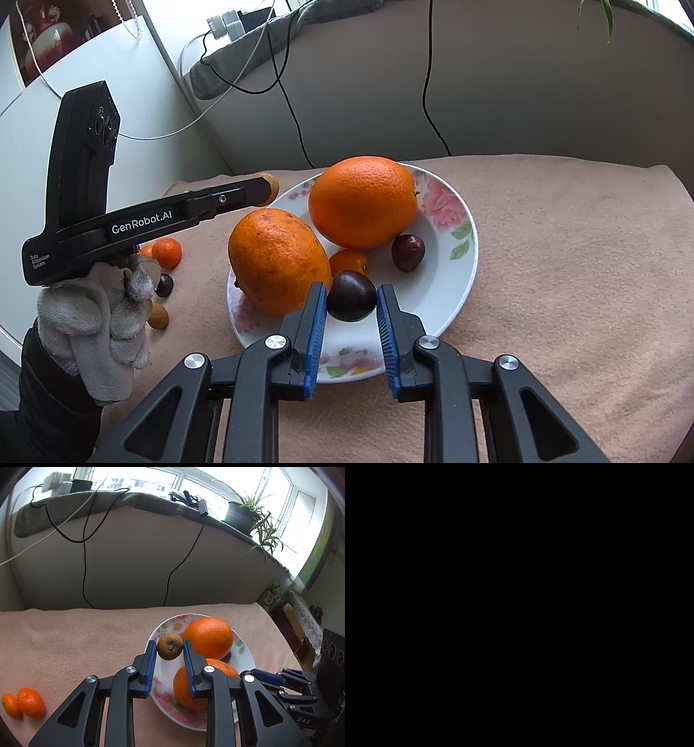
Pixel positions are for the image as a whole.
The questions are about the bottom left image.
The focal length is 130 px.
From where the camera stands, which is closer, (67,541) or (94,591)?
(67,541)

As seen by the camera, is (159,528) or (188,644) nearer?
(188,644)

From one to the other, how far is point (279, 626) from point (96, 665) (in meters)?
0.920

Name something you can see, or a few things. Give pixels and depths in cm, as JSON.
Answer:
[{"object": "brown fruit", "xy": [170, 646], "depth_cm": 11.6}]

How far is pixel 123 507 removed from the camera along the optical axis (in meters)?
0.197

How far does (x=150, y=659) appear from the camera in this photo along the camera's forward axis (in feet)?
0.301

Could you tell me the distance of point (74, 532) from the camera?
18.9cm

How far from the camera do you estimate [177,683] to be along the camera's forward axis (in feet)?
0.377

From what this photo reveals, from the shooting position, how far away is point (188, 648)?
0.343 ft

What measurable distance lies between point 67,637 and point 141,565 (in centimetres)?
23.9

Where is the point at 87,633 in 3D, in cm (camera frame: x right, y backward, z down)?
(-12.0, -16.4, 3.3)

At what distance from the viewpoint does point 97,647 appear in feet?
0.514

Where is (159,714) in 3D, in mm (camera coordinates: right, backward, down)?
(-13, -122, 124)

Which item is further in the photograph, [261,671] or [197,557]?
[197,557]

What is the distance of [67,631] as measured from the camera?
15.1 cm

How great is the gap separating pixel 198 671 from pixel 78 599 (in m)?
0.364

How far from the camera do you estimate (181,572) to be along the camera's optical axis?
0.373 meters

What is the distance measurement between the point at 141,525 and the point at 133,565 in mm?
102
